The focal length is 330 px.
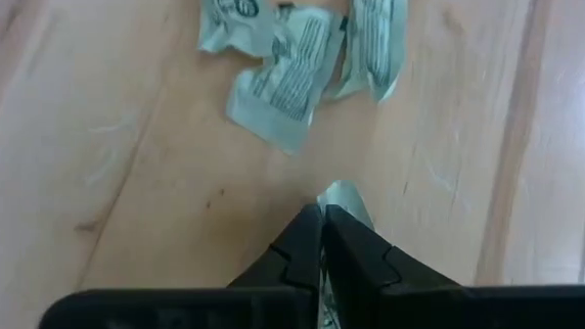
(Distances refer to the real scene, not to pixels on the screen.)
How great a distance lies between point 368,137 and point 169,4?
0.286 feet

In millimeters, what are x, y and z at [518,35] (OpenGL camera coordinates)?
(96, 55, -140)

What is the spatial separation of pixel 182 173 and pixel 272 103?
3.9 centimetres

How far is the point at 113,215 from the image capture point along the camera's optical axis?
109 mm

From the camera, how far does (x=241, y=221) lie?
0.114 m

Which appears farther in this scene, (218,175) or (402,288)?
(218,175)

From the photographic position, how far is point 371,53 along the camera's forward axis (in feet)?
0.378

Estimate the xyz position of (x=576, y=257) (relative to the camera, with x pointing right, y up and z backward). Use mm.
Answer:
(113, -37, -129)

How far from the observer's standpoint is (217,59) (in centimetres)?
12.0

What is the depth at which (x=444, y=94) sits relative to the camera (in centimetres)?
13.1

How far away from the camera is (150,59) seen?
4.61 inches

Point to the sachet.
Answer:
(342, 197)

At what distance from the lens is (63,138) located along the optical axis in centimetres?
11.0

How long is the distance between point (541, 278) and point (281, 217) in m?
0.104

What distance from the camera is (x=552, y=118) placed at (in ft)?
0.448

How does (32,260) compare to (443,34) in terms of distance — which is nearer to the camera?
(32,260)

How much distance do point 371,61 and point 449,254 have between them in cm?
7.6
